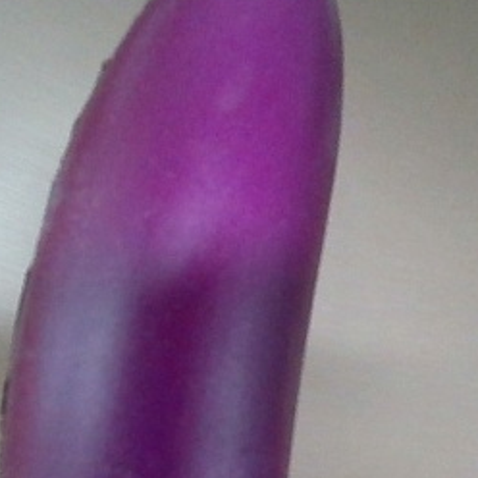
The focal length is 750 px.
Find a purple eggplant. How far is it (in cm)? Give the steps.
Position in the image: (174, 272)
Opposite edges: (13, 356), (297, 385)
Size in pixels = √((297 − 13)² + (385 − 356)²) = 285 px
Real size ≈ 4.2 cm
Depth = focal length × real size / size in pixels = 750 × 4.2 / 285 = 11.1 cm
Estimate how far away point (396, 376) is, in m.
0.24
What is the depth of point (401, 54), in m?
0.23
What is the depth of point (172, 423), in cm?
10.0
